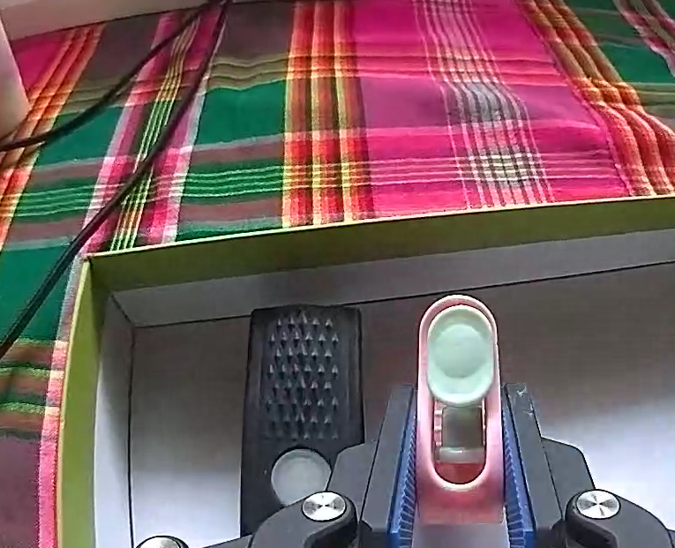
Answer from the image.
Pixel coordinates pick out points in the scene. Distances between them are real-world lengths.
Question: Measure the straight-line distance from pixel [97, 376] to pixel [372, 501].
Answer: About 8cm apart.

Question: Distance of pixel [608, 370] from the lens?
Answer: Its depth is about 14cm.

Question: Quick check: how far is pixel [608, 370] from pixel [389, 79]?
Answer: Somewhere around 14cm.

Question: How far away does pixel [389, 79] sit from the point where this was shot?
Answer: It's about 21cm away.

